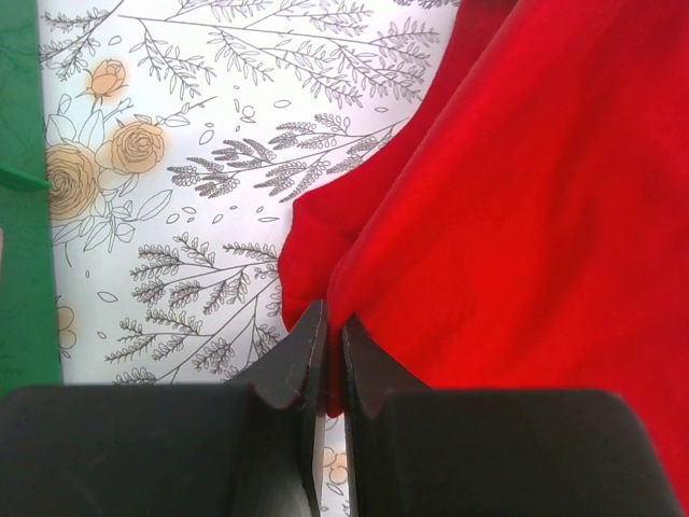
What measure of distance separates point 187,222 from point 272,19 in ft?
0.355

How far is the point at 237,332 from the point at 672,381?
0.595 ft

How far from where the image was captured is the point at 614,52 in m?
0.174

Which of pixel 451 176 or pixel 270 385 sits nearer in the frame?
pixel 270 385

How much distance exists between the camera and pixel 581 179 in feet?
0.569

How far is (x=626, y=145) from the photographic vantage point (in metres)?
0.172

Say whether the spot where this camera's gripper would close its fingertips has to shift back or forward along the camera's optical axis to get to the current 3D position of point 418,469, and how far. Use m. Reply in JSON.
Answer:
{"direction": "back", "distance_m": 0.114}

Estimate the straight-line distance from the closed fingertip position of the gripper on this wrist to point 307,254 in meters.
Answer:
0.042

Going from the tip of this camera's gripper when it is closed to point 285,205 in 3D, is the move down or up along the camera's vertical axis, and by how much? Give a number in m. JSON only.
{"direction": "up", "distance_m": 0.044}

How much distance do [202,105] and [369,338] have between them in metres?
0.154

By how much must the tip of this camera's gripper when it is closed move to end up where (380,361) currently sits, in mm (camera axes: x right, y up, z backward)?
(11, -4, 58)

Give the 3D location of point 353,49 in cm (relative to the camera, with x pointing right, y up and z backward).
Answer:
(0.9, 10.3, -20.3)

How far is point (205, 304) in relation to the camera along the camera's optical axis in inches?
7.60

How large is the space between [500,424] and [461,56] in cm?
19.8

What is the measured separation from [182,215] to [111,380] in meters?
0.082

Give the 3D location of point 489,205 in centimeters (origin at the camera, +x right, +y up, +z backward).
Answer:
(6.2, 2.3, -17.1)

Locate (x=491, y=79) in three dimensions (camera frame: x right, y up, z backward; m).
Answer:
(0.059, 0.070, -0.159)

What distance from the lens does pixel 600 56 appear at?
17.4cm

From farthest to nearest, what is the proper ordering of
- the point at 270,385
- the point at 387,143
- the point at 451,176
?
the point at 387,143 > the point at 451,176 > the point at 270,385

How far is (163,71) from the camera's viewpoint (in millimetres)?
206

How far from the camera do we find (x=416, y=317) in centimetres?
16.5

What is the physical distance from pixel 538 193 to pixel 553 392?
16.0 cm

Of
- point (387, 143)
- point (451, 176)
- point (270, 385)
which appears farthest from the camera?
point (387, 143)

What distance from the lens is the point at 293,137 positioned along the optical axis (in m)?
0.200

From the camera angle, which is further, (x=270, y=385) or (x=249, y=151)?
(x=249, y=151)

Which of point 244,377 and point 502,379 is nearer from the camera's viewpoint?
point 244,377

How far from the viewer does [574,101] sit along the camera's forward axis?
0.174m
